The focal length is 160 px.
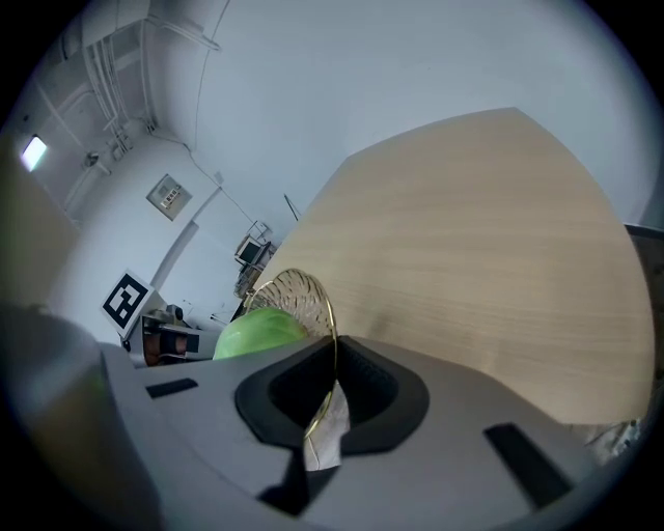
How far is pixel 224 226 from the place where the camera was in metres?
2.025

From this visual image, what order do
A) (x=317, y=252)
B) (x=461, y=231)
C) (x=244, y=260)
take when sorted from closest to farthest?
(x=461, y=231)
(x=317, y=252)
(x=244, y=260)

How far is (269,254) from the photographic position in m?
2.356

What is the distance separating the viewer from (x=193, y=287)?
178.5cm

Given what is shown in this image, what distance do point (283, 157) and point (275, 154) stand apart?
9.0 centimetres

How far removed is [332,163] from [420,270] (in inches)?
43.83

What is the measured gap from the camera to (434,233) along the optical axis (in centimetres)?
25.5

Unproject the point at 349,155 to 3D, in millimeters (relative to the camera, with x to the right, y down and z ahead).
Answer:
(98, -730, 927)

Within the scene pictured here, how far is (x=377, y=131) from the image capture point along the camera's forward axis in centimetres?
70.9

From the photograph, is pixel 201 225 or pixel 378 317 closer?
pixel 378 317

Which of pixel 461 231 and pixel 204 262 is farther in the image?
pixel 204 262

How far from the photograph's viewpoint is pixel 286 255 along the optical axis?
0.580 metres

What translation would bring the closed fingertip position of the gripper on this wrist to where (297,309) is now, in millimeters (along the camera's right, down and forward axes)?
(-32, -5, 52)

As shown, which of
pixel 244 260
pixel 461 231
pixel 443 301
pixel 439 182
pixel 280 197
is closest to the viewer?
pixel 443 301

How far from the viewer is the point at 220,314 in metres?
2.047

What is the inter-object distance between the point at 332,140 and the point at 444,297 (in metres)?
1.118

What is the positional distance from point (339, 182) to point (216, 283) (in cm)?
232.2

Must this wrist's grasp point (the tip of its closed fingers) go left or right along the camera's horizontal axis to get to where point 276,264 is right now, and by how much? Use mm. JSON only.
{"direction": "left", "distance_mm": 219}

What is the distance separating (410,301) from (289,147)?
1.366 m

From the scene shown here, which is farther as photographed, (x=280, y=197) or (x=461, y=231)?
(x=280, y=197)

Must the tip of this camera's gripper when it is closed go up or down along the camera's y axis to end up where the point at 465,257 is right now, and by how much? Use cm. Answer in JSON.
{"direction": "up", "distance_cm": 6.2}

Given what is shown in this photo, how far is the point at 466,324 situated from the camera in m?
0.155

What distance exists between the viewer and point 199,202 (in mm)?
1732

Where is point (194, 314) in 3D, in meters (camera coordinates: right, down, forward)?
(-2.051, 0.750, 1.785)

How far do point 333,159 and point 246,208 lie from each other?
1.747 metres

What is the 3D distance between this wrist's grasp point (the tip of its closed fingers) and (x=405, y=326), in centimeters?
15.1

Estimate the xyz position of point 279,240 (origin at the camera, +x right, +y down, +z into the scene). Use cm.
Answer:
(-94.6, -40.8, 260.1)
